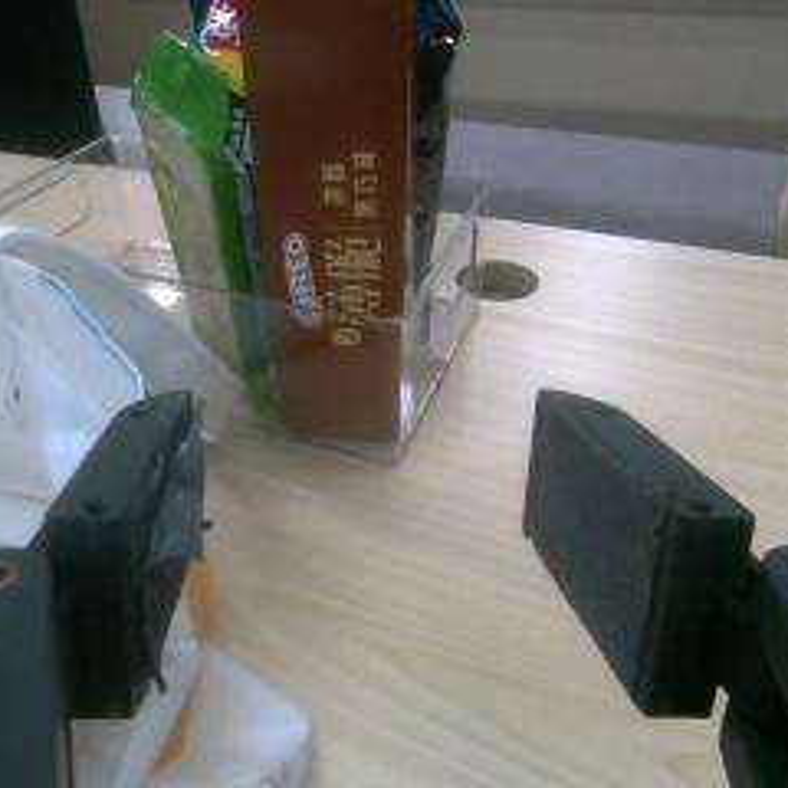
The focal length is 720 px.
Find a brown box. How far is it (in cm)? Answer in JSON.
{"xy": [329, 47], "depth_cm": 22.0}
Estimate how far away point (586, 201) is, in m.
1.890
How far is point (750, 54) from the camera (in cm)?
123.2
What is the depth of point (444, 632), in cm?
25.3
